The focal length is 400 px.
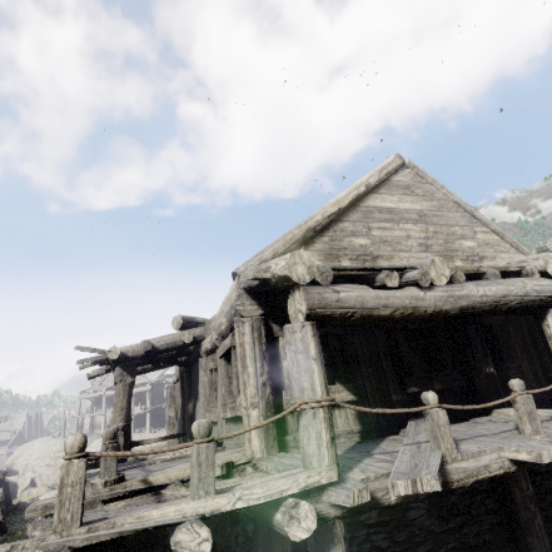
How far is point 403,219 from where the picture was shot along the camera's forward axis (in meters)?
9.22

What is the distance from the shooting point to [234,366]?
23.3 ft

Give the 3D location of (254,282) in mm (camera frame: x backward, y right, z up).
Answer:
(-6226, -316, -115)

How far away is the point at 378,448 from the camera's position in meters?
5.60

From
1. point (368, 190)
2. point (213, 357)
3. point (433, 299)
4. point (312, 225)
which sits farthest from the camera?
point (213, 357)

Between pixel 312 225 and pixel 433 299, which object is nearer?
pixel 433 299

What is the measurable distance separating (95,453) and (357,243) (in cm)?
648

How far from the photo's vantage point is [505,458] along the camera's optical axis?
15.2 feet

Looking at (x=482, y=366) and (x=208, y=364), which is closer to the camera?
(x=482, y=366)

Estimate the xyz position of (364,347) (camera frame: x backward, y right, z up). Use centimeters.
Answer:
(-747, 170, -137)

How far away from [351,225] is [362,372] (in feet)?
10.6

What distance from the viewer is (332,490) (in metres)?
3.82

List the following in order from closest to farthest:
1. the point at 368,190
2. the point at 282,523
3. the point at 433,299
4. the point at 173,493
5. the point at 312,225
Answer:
the point at 282,523 < the point at 173,493 < the point at 433,299 < the point at 312,225 < the point at 368,190

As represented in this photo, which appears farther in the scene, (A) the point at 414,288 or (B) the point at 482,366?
(B) the point at 482,366

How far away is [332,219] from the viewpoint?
8.54m

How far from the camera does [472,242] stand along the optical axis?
9.67m

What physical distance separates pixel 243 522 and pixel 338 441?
2.13 m

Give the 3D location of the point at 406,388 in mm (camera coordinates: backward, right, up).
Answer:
(-7186, 2424, -2100)

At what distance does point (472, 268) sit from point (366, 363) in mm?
2505

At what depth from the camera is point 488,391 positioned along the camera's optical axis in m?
7.51

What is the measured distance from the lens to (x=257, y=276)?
5493 mm

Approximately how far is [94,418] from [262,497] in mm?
52551

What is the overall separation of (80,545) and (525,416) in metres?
5.37
